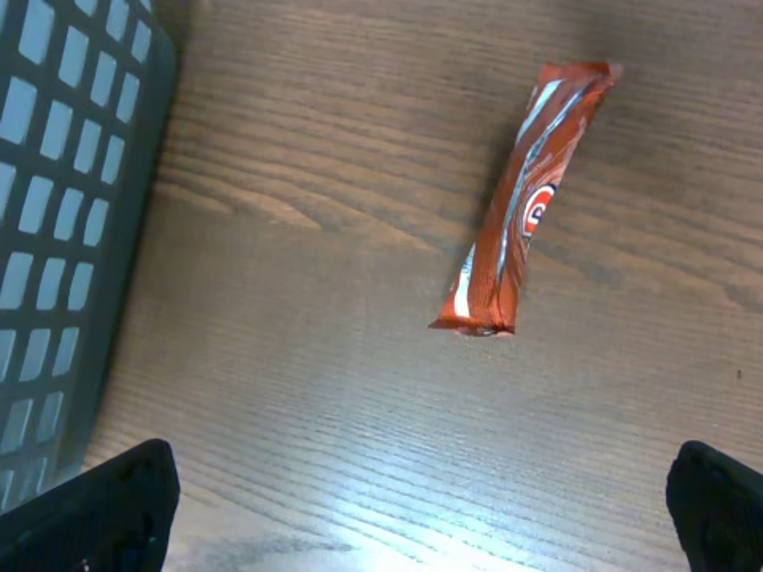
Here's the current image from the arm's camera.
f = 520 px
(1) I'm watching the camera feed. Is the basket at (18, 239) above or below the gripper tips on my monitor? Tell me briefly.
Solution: In the image, the basket at (18, 239) is above the gripper tips.
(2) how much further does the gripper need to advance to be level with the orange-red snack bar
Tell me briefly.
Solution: Approx. 0.212 m.
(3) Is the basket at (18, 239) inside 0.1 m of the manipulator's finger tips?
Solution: no
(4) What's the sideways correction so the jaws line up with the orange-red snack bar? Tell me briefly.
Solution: 0.060 m to the right, approximately.
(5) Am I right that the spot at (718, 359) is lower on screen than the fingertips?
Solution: No.
